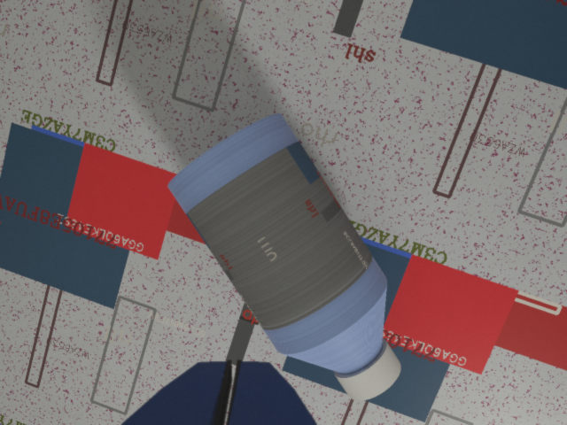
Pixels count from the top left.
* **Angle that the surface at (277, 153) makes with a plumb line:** 44°
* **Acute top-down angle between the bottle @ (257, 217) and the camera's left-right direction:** 57°
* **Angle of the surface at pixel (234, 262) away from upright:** 55°
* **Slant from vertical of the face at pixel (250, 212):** 89°
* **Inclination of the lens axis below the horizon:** 80°
